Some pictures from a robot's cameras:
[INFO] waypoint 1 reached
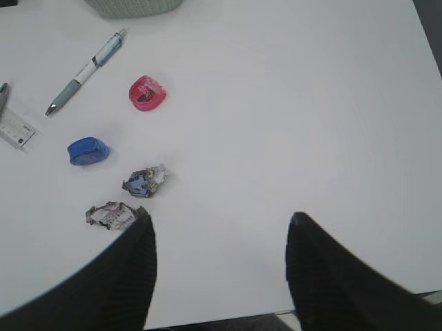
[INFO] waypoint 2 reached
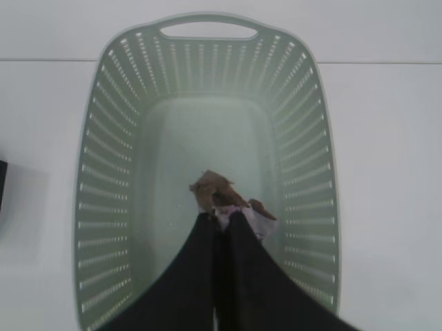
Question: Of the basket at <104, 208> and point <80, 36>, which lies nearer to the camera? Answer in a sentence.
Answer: Checking the basket at <104, 208> against point <80, 36>, the one with less depth is the basket at <104, 208>.

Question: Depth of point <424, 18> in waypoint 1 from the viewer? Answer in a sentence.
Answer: The camera depth at point <424, 18> in waypoint 1 is 476 millimeters.

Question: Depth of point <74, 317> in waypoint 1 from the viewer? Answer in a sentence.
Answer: The depth of point <74, 317> in waypoint 1 is 63 millimeters.

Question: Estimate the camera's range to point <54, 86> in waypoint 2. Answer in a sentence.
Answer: Point <54, 86> in waypoint 2 is at a depth of 315 millimeters.

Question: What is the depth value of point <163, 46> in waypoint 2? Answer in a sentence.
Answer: Relative to the camera, point <163, 46> in waypoint 2 sits at a depth of 252 millimeters.

